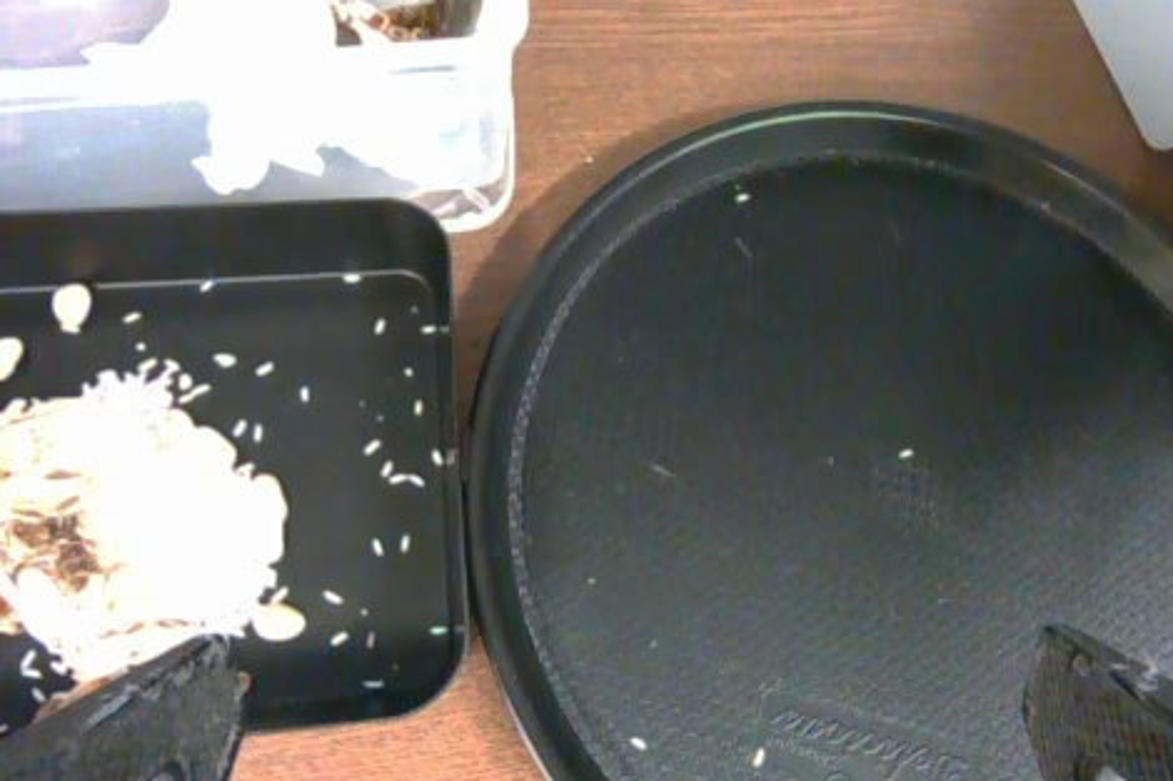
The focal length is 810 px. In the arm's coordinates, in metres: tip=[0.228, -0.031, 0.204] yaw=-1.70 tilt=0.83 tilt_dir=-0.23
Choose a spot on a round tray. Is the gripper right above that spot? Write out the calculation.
Round tray: pixel (914, 313)
Going straight down, the gripper lands at: (569, 693)
Offset right in the image: about 0.149 m
Offset up in the image: about 0.163 m
Image right, in the arm's axes = (cos(yaw), sin(yaw)) = (cos(-1.70), sin(-1.70)) = (-0.129, -0.992)
Image up, in the arm's axes = (-sin(yaw), cos(yaw)) = (0.992, -0.129)
Move = offset right * image right + offset up * image up = 0.149 * (-0.129, -0.992) + 0.163 * (0.992, -0.129) = (0.142, -0.169) m
Goal = tip + move = (0.228, -0.031) + (0.142, -0.169) = (0.370, -0.200) m
Distance to move = sqrt(0.142^2 + (-0.169)^2) = 0.221 m
Lined up (within 0.02 m)? 0.221 >= 0.02, so no
